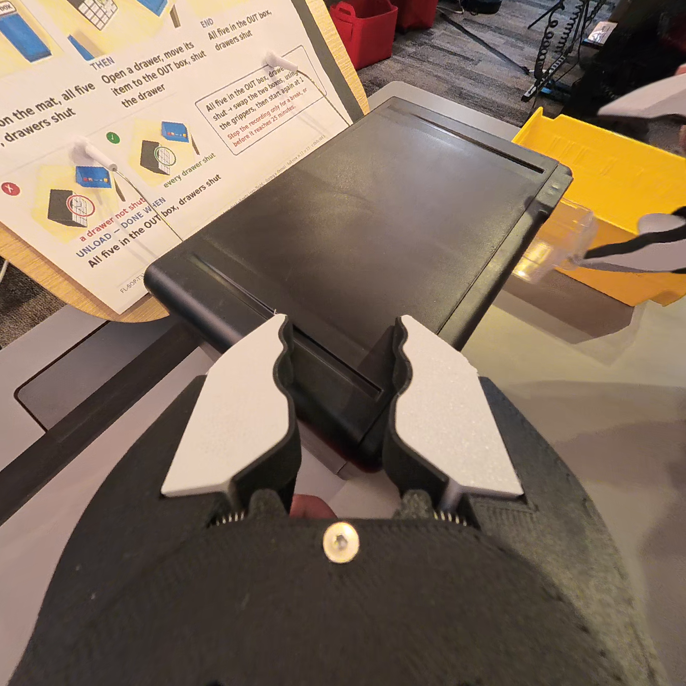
Looking at this photo, what's the depth of the surface at (363,2)? [centimeters] Answer in JSON. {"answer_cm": 205.6}
Tell me how far into the scene the surface at (149,84) sits, measured from the camera. [centimeters] Answer in JSON. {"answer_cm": 19.3}
How do the surface at (46,408) and the surface at (402,319) compare, which is closer to the camera? Answer in JSON. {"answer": "surface at (402,319)"}
Depth estimate for the surface at (631,550), please. [centimeters] Answer in JSON. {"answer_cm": 29.1}
What's the depth to the surface at (28,418)? [centimeters] Answer in JSON. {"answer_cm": 32.0}
